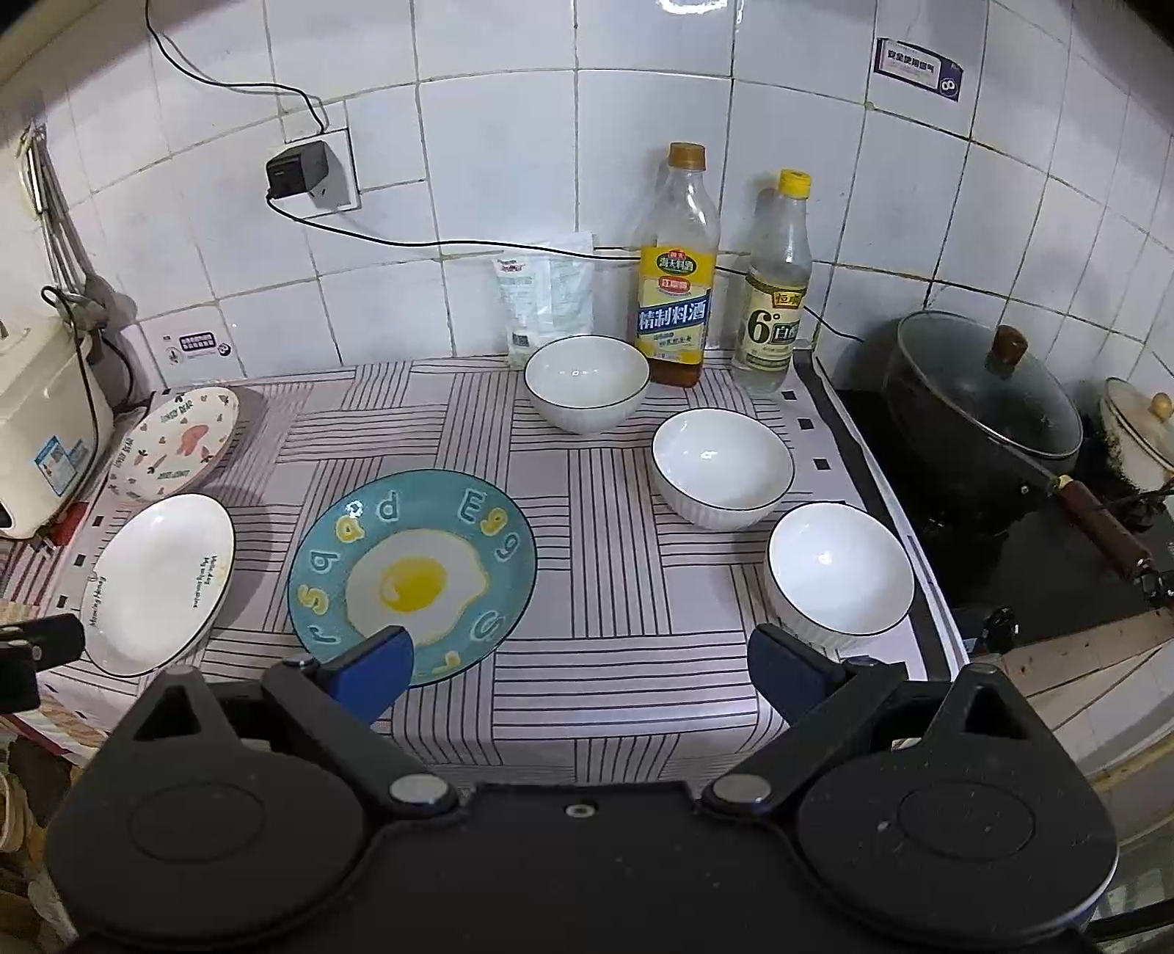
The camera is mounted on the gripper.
(1) How about the small white bowl located at 723,468, does it exceed 7in across?
Solution: Nope.
(2) Report the depth value at the black pot. I need it in inches.
Solution: About 17.0in.
(3) depth of the small white bowl located at 723,468
I need it in inches.
Solution: About 18.8in.
